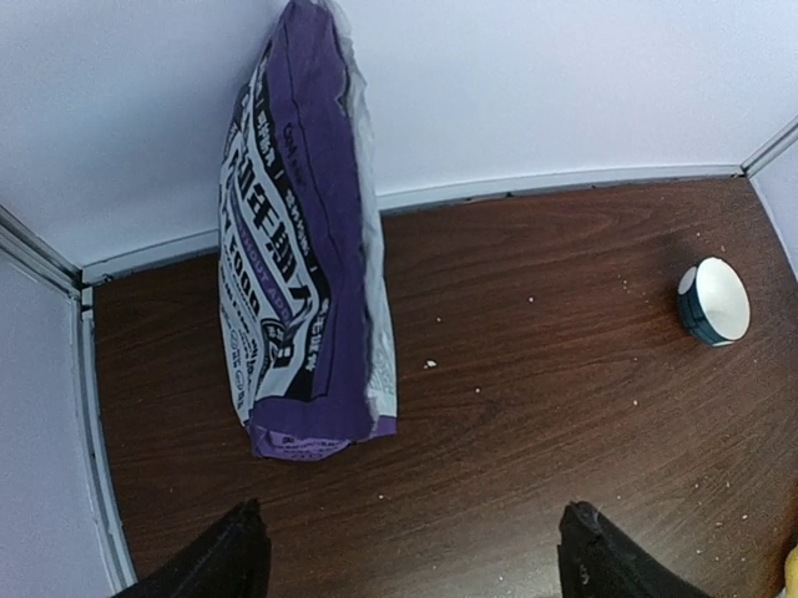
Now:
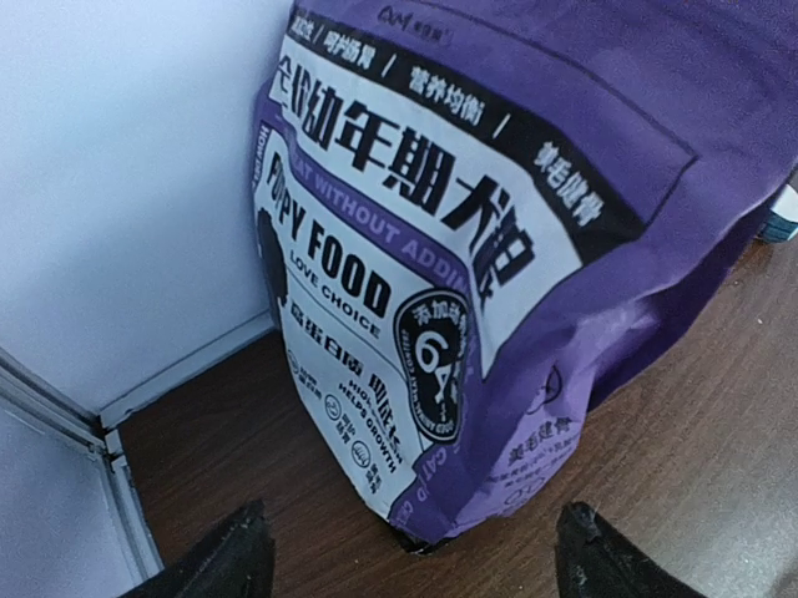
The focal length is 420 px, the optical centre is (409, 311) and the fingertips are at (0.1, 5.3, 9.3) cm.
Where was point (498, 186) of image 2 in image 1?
[310, 296]
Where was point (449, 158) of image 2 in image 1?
[294, 260]
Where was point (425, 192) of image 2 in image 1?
[284, 267]
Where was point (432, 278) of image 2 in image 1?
[280, 315]
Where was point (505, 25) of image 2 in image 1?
[324, 213]
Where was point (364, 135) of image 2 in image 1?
[261, 208]
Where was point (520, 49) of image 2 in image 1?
[326, 236]
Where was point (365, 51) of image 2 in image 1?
[271, 152]
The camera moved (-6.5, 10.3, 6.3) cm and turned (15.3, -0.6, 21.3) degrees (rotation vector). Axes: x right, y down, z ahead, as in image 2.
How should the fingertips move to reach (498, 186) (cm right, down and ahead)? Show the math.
Same point in image 1: (310, 296)
Lens distortion: small
Without the rotation = (310, 296) rotated by (-15.3, 0.6, -21.3) degrees = (333, 445)
Parallax in y = 445 − 186 = 259 px
Pixels from centre = 445 − 311 = 134 px
Depth = (focal length × move down − pixels from centre × move ahead) ÷ parallax = (420 × 10.3 − 134 × 6.3) ÷ 259 = (4326 − 844.2) ÷ 259 = 3481.8 ÷ 259 = 13.4 cm
Right of the camera ≈ 3.0 cm
Down from the camera ≈ -4.2 cm
From the fingertips = (right, down, depth) − fingertips = (3.0, -4.2, 13.4) − (0.1, 5.3, 9.3) = (2.9, -9.5, 4.1) cm
Between the fingers? no
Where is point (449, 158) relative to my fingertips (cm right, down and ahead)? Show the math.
Same point in image 1: (294, 260)
Lens distortion: small
Without the rotation = (294, 260) rotated by (-15.3, 0.6, -21.3) degrees = (307, 416)
Parallax in y = 416 − 158 = 258 px
Pixels from centre = 416 − 311 = 105 px
Depth = (focal length × move down − pixels from centre × move ahead) ÷ parallax = (420 × 10.3 − 105 × 6.3) ÷ 258 = (4326 − 661.5) ÷ 258 = 3664.5 ÷ 258 = 14.2 cm
Right of the camera ≈ 1.4 cm
Down from the camera ≈ -5.4 cm
From the fingertips = (right, down, depth) − fingertips = (1.4, -5.4, 14.2) − (0.1, 5.3, 9.3) = (1.3, -10.7, 4.9) cm
Between the fingers? no
